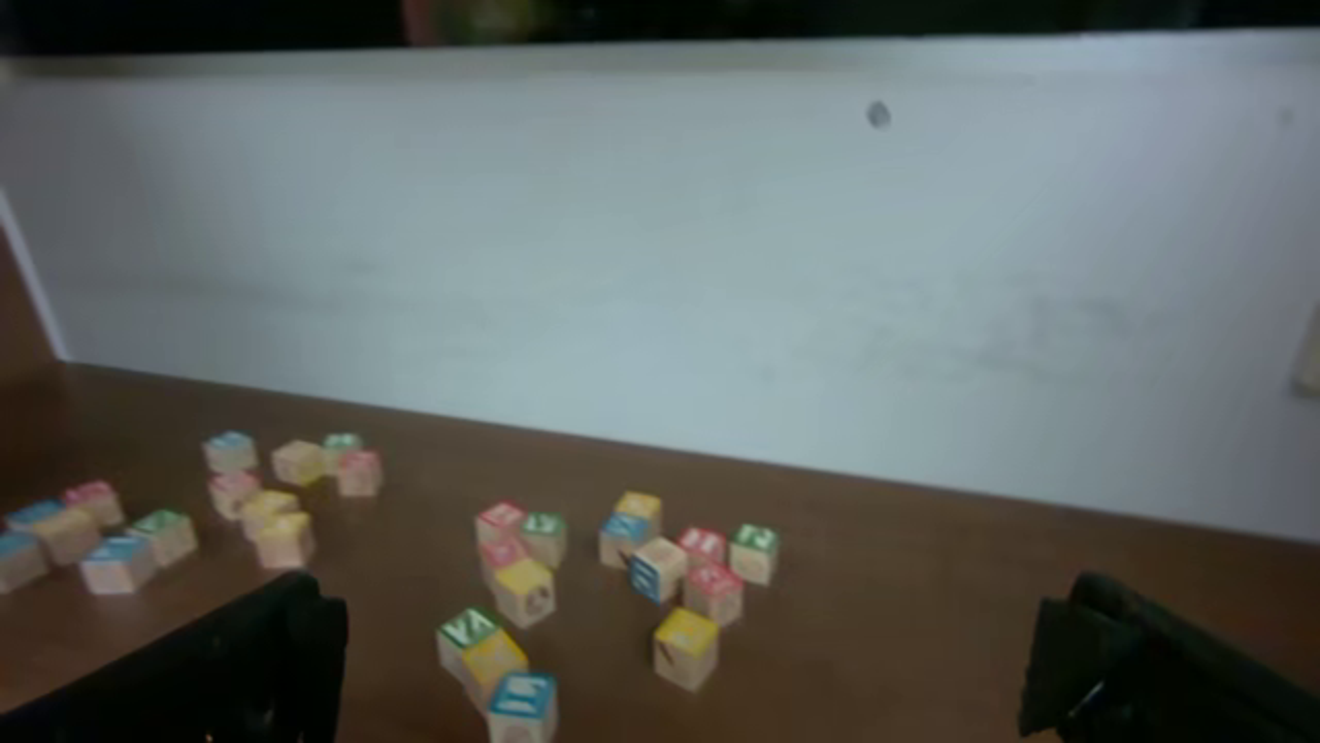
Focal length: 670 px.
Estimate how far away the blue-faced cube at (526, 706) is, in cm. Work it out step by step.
Physical size ≈ 3.6 cm
Opposite edges: (489, 706), (555, 706)
Size in pixels = 555 − 489 = 66 px
Depth = focal length × physical size ÷ size in pixels = 670 × 3.6 ÷ 66 = 36.5 cm
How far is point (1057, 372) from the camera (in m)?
0.58
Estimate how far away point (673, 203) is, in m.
0.62
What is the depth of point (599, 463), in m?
0.68
